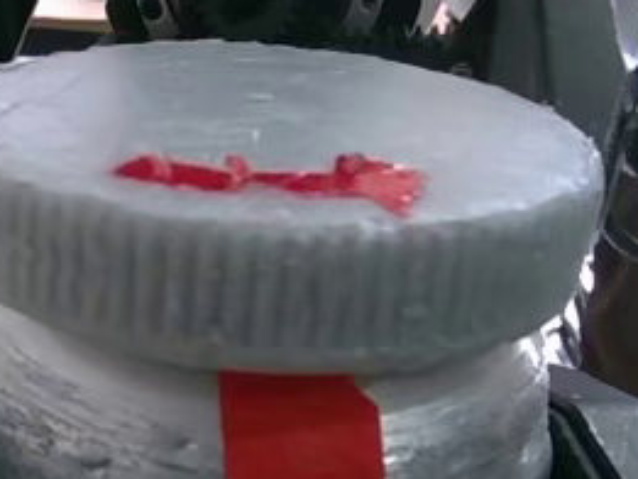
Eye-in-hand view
> The surface at [89, 360] — depth? Report lengths in centimetres.
The surface at [89, 360] appears at a camera distance of 6.3 centimetres.
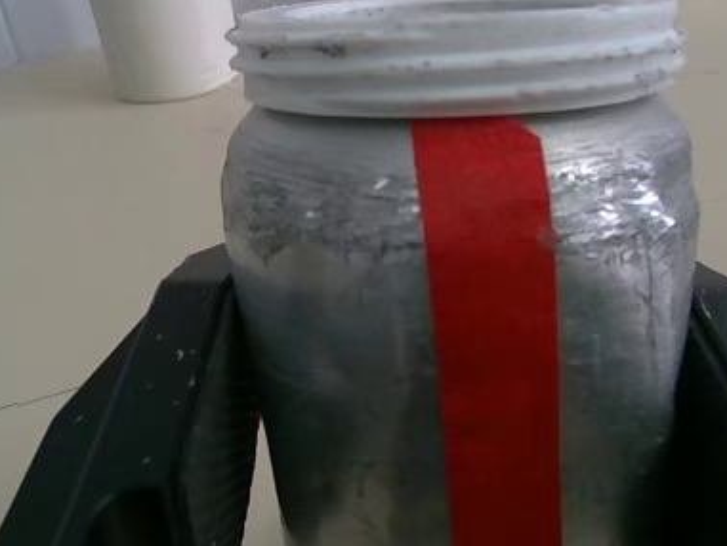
> The surface at [712, 394] — depth? Report lengths in centimetres.
The surface at [712, 394] appears at a camera distance of 6.5 centimetres.
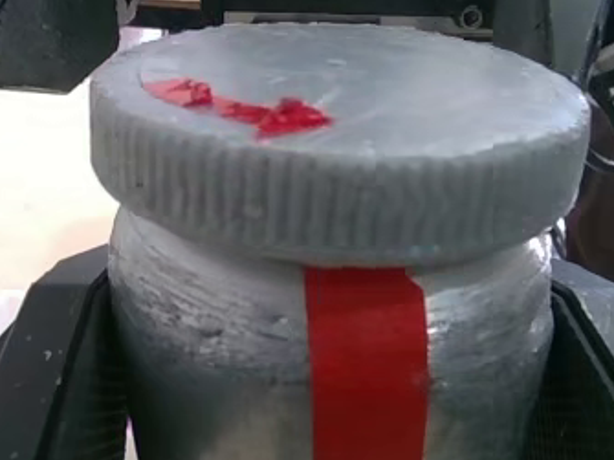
> The surface at [43, 411] — depth? Report lengths in centimetres.
The surface at [43, 411] appears at a camera distance of 6.2 centimetres.
